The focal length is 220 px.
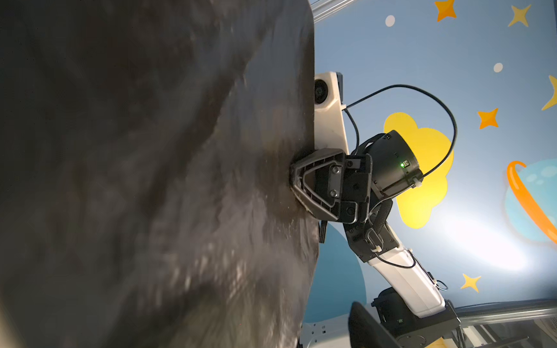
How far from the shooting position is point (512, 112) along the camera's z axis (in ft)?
2.179

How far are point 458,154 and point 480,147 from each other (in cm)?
5.6

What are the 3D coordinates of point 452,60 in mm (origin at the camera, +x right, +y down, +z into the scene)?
(497, -302, 670)

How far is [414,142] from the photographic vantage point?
0.714 meters

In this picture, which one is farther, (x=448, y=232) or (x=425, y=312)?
(x=448, y=232)

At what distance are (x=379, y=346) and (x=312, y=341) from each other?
21.31 inches

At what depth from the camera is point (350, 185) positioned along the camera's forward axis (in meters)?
0.205

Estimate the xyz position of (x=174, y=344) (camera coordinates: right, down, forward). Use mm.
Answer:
(-38, 58, 73)

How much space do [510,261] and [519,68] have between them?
54.2 centimetres

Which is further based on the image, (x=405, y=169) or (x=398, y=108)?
(x=398, y=108)

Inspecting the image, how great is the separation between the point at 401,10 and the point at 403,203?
1.774 ft

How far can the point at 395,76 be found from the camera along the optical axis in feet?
2.285

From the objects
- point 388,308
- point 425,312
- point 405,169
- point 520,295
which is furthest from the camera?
point 520,295

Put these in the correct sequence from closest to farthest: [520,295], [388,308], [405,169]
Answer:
[405,169] < [388,308] < [520,295]

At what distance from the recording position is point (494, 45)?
652 millimetres

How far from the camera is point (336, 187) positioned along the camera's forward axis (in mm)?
192

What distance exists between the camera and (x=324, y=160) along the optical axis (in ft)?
0.606

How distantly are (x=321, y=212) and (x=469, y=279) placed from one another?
877 mm

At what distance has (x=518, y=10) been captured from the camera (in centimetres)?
63.5

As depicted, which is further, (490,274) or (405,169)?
(490,274)

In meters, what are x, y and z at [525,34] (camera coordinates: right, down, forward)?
(0.656, -0.345, 0.639)

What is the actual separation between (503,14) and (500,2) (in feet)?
0.097

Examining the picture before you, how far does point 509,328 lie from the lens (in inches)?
26.70
